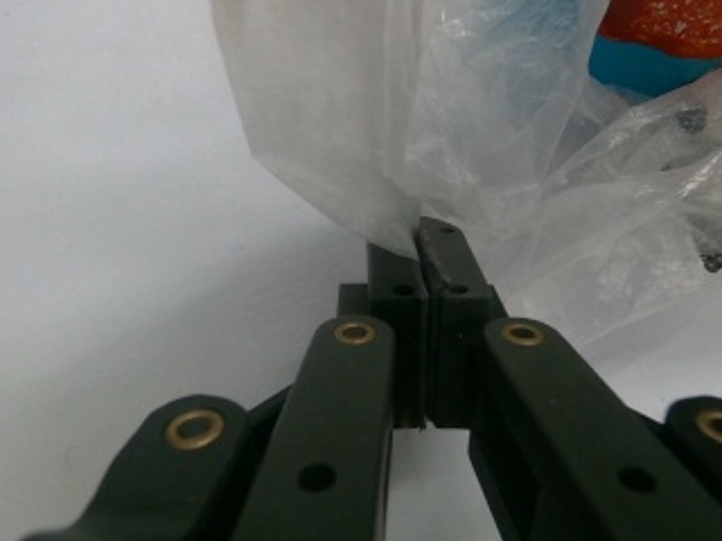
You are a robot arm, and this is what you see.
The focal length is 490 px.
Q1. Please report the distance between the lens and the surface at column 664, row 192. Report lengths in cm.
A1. 12.4

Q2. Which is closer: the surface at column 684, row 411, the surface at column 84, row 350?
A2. surface at column 684, row 411

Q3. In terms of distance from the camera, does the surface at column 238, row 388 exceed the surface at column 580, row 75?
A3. No

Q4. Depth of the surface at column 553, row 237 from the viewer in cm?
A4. 11.8

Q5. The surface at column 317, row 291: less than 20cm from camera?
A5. Yes

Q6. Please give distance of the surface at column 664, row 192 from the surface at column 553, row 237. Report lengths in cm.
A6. 3.4

